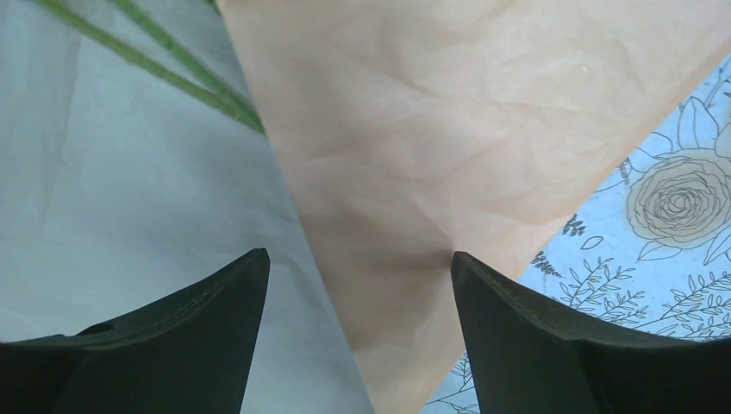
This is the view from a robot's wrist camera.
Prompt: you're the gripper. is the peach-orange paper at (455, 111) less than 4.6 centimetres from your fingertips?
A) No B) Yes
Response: A

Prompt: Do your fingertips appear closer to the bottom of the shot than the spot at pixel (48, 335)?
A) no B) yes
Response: A

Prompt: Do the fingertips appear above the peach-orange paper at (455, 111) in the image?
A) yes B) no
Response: B

